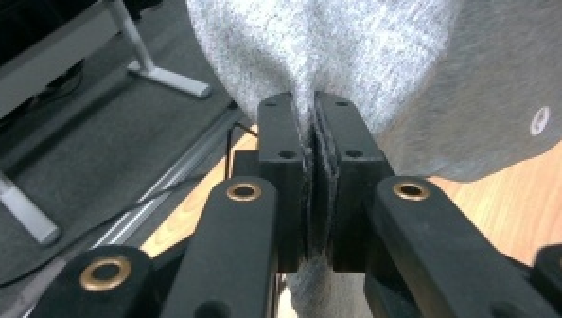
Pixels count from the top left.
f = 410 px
Let me know the depth of the surface at (65, 84). [metres] Roughly is fine. Use a full sentence.
The camera sees the surface at (65, 84) at a depth of 2.0 m.

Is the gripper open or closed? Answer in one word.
Closed

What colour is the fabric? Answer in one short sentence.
The fabric is grey.

How far back from the surface at (33, 233) is the surface at (120, 57) along the optical axis (metres)? Roughly is fine. Use a full sentence.
From the viewpoint, the surface at (120, 57) is farther than the surface at (33, 233) by approximately 0.7 m.

Which is nearer to us in this shot, the spot at (375, 21) or the surface at (4, 271)? Use a full sentence.
Looking at the spot at (375, 21) and the surface at (4, 271), what sits nearer the lens is the spot at (375, 21).

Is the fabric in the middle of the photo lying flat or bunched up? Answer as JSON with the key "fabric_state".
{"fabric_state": "bunched up"}

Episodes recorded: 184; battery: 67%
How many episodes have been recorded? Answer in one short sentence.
184 episodes have been recorded.

Who is nearer to the camera, the surface at (95, 55) or the surface at (142, 114)? Use a full sentence.
Of the surface at (95, 55) and the surface at (142, 114), the lower depth value goes to the surface at (142, 114).

